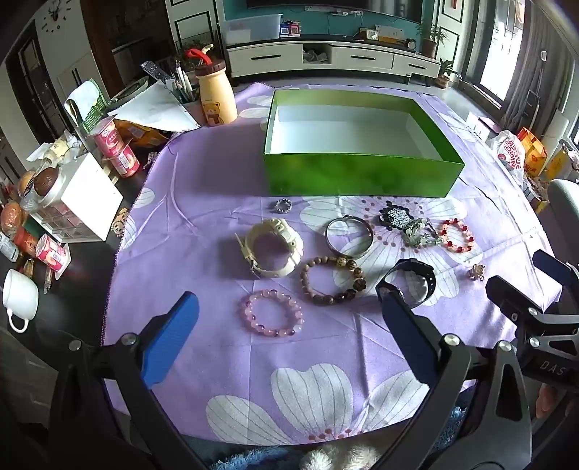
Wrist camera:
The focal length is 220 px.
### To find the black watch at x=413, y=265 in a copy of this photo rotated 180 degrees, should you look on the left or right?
left

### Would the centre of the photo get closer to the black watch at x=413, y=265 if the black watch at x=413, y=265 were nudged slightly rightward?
no

